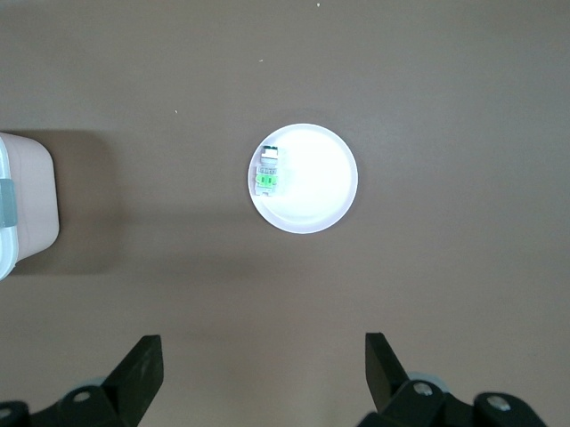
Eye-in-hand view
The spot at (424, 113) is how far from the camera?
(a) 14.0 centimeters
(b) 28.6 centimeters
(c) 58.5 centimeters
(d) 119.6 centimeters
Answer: c
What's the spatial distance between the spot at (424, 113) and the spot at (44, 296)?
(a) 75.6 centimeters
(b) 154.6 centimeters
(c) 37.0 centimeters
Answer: a
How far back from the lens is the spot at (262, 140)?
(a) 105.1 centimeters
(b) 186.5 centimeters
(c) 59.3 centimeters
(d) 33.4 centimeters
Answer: c
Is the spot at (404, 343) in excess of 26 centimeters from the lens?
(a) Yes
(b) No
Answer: a
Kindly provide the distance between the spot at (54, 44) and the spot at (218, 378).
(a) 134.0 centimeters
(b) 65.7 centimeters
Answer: b
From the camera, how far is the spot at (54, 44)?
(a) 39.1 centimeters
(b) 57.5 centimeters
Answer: b
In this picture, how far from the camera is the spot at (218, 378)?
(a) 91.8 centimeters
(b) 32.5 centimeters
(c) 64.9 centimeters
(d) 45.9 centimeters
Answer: c
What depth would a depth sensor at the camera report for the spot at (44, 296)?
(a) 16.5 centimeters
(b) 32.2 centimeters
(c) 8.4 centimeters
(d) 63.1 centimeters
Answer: d
